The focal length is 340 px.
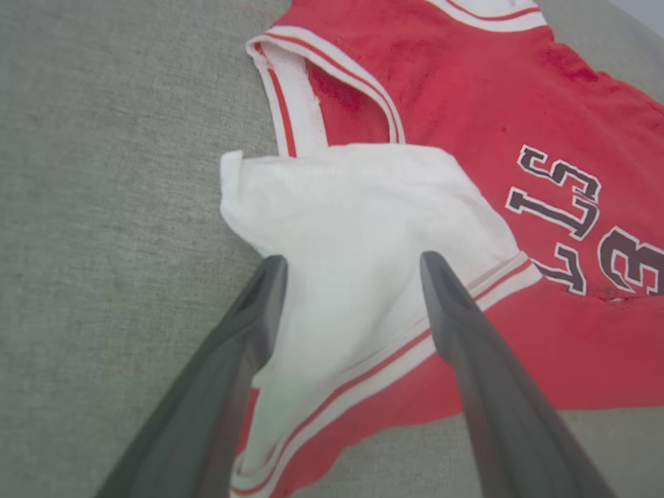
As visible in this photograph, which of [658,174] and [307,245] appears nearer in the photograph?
[307,245]

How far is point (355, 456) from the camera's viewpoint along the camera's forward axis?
15.2 cm

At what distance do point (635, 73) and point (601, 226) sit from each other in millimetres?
191

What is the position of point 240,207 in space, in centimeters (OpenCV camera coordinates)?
(-3.7, -1.7, 14.1)

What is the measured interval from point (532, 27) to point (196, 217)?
258 millimetres

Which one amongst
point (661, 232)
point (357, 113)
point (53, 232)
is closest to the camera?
point (53, 232)

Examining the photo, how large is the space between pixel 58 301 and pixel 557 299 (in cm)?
22.8

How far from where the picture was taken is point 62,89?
0.140m

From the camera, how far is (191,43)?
15.9 cm

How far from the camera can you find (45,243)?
12.9 cm

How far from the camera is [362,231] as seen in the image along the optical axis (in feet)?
0.481

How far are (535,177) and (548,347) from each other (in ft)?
0.334

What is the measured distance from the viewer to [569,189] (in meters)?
0.203

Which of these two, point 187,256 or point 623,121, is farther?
point 623,121

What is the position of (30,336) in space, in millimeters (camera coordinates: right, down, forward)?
(-104, 30, 125)

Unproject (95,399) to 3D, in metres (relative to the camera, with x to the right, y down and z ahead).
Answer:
(-0.082, 0.053, 0.126)

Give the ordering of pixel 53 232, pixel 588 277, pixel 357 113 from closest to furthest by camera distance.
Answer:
1. pixel 53 232
2. pixel 357 113
3. pixel 588 277

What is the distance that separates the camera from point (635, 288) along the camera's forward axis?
0.671 ft

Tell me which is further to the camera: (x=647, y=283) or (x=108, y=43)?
(x=647, y=283)

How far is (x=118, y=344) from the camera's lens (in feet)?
0.431

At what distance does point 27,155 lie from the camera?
0.133 metres

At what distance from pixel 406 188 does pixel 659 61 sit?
378 millimetres

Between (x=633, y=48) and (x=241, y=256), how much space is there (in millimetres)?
414
